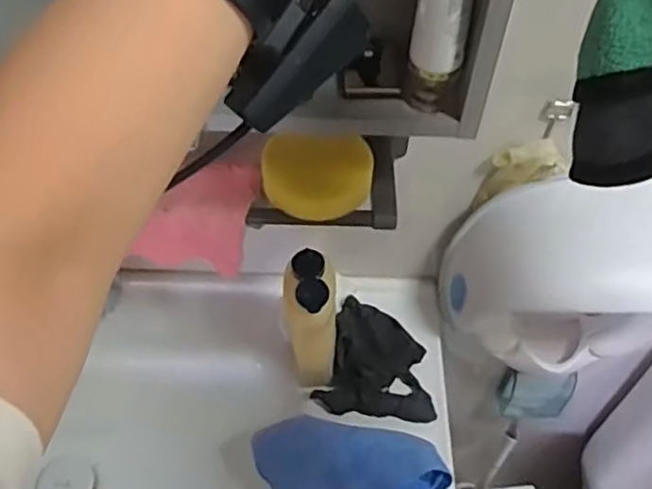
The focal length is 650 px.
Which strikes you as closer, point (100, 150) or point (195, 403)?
point (100, 150)

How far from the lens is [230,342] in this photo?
86.3cm

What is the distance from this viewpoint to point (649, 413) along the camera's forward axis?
41.51 inches

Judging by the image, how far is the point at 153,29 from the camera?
21.0cm

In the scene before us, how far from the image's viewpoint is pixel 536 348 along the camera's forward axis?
93.6 centimetres

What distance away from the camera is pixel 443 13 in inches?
16.75

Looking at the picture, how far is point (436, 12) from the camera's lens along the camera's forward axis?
1.403 ft

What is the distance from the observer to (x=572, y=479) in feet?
4.269

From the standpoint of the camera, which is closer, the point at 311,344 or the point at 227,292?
the point at 311,344

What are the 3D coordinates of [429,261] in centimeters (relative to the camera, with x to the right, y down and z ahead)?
(13.3, 2.3, 83.1)

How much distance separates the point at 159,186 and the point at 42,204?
0.163 ft

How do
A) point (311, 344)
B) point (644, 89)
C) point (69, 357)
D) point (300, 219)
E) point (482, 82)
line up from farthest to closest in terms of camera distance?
1. point (311, 344)
2. point (300, 219)
3. point (482, 82)
4. point (644, 89)
5. point (69, 357)

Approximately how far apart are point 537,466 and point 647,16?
4.122 ft

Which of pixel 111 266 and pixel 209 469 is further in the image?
pixel 209 469

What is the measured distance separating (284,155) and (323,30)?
29.1cm

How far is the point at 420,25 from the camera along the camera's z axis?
44.6 centimetres

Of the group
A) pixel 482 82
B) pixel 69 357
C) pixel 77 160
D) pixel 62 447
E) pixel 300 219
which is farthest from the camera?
pixel 62 447

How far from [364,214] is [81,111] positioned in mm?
397

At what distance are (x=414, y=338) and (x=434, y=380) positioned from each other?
0.187 feet

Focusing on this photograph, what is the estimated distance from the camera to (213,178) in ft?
1.941

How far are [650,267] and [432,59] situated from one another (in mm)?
397

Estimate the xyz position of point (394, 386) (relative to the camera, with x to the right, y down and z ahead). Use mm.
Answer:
(79, 165, 747)

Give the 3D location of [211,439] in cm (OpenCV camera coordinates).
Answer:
(-15.4, 26.1, 86.4)
